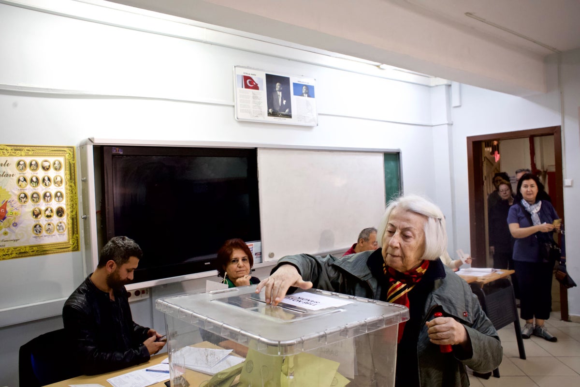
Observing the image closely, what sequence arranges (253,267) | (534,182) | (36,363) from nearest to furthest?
1. (36,363)
2. (253,267)
3. (534,182)

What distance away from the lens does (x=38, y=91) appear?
9.56 feet

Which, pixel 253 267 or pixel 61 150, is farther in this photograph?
pixel 253 267

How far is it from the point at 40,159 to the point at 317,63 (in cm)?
288

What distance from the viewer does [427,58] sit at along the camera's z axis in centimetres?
354

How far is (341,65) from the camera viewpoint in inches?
190

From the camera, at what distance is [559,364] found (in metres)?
3.79

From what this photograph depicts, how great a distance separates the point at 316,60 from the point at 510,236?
3.46 metres

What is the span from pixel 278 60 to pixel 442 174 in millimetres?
2991

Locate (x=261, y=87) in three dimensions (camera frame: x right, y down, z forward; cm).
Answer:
(-28, -102, 406)

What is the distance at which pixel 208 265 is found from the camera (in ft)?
11.7

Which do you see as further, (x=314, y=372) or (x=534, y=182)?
(x=534, y=182)

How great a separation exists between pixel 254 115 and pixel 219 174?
28.4 inches

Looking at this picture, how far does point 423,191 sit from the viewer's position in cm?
573

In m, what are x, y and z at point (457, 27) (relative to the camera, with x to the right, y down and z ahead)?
(1.52, -1.51, 3.84)

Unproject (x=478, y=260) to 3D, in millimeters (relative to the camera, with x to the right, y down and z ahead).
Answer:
(2560, 915, 5730)

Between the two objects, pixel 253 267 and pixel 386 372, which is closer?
pixel 386 372

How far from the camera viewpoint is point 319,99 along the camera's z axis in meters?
4.61

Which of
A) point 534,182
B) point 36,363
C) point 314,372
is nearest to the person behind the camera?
point 314,372

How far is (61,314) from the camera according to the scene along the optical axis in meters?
2.96

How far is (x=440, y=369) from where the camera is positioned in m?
1.41

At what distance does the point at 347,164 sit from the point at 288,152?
849 millimetres

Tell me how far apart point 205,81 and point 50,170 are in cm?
146
